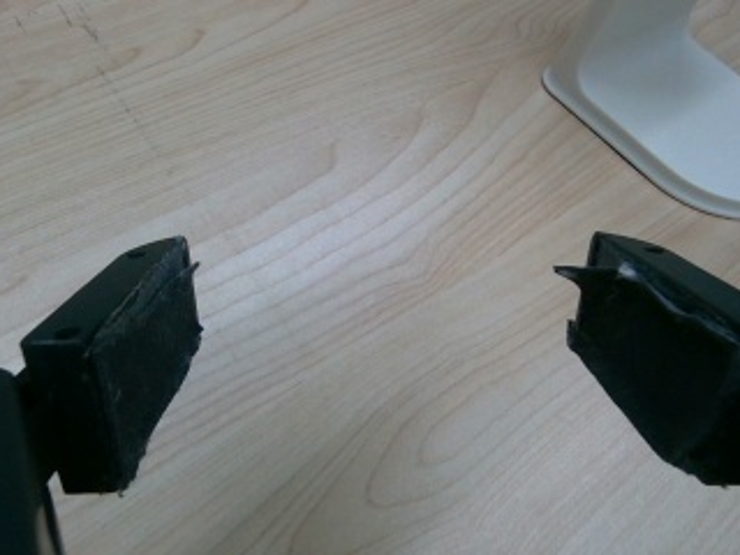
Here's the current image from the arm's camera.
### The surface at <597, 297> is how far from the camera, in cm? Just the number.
10

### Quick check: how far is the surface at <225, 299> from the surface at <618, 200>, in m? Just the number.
0.19

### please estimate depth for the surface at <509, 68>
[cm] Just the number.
28

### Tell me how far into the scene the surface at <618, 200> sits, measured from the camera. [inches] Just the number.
9

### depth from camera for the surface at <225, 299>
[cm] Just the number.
18

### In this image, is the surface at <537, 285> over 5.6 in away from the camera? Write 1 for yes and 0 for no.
1

